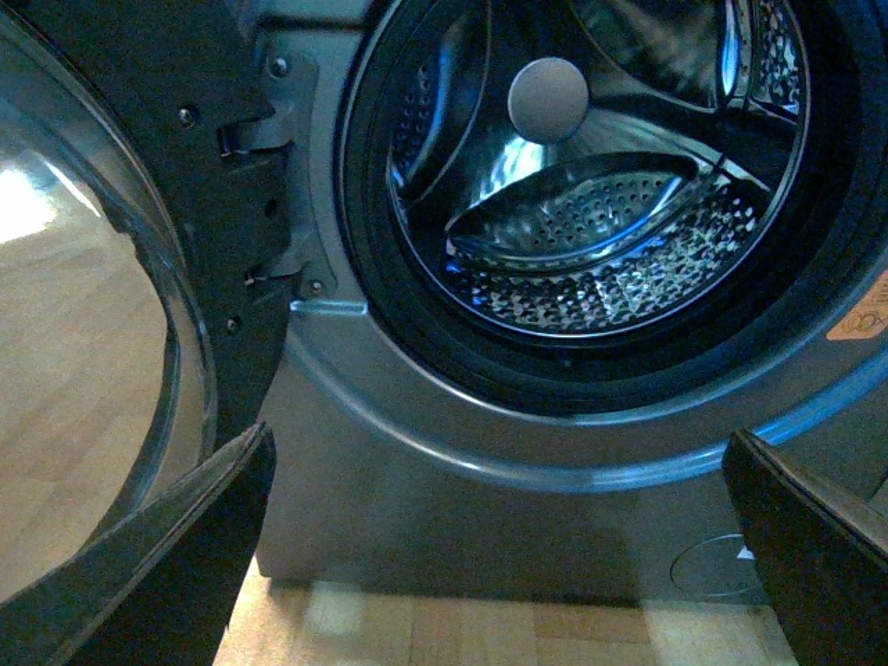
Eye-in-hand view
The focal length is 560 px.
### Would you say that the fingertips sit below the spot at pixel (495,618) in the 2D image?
no

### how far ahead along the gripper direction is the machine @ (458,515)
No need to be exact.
about 0.29 metres

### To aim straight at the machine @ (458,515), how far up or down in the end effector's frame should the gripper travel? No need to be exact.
down: 0.33 metres

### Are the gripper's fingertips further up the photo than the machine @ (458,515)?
yes

